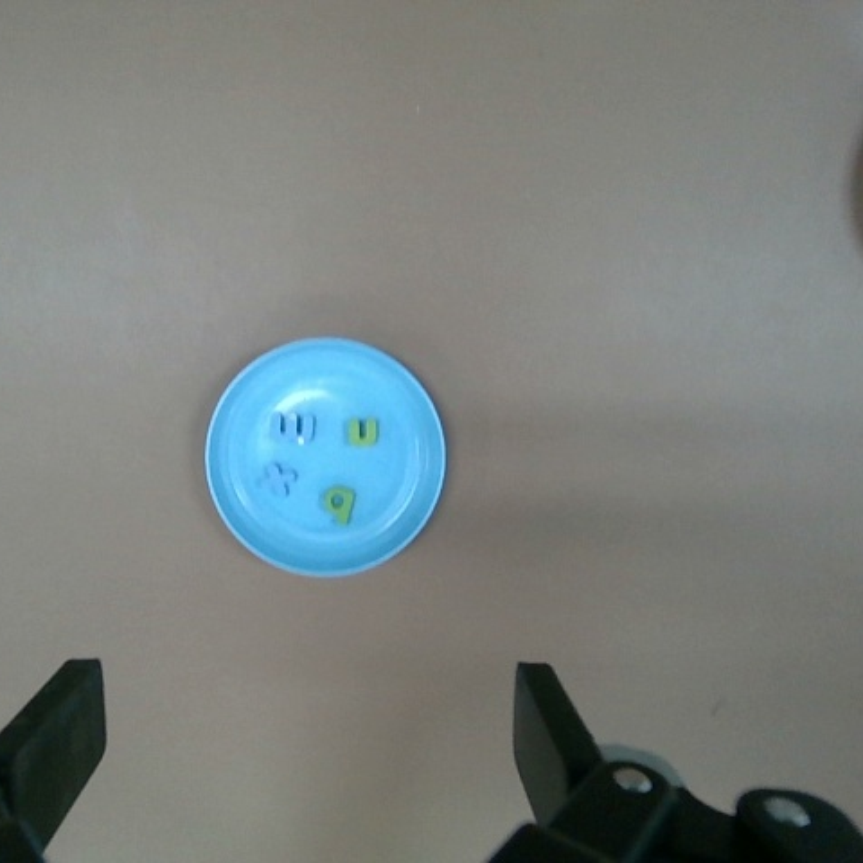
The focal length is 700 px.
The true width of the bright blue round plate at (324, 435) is 20.0 centimeters.
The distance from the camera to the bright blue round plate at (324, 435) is 59.9 centimeters.
